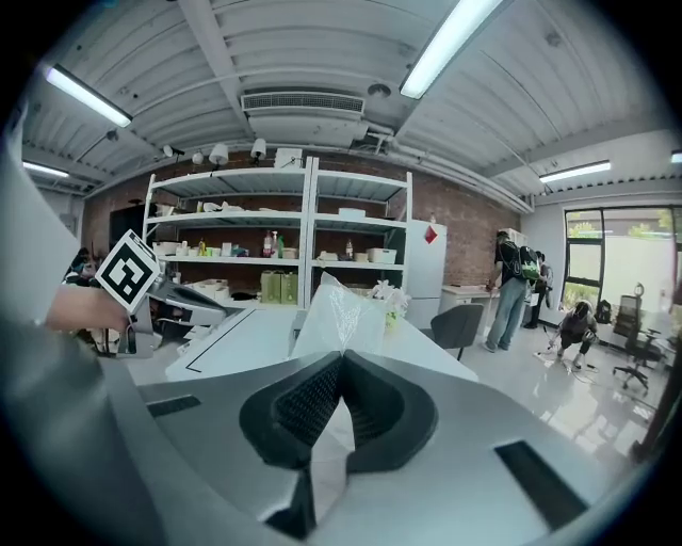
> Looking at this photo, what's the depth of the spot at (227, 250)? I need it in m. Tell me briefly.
The spot at (227, 250) appears at a camera distance of 1.39m.
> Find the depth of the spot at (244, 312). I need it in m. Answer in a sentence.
Along the camera's viewing axis, the spot at (244, 312) is 0.71m out.
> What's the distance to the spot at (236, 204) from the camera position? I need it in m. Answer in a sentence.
From the viewpoint of this photo, the spot at (236, 204) is 1.80m away.
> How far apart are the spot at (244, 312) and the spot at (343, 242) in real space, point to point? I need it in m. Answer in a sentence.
The straight-line distance between the spot at (244, 312) and the spot at (343, 242) is 1.56m.
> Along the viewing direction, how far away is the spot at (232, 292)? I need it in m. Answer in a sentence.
The range from the camera to the spot at (232, 292) is 1.66m.
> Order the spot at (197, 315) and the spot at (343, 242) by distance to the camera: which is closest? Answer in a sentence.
The nearer to the camera, of the spot at (197, 315) and the spot at (343, 242), is the spot at (197, 315).
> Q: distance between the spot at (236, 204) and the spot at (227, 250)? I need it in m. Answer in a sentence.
From the spot at (236, 204) to the spot at (227, 250) it is 0.84m.
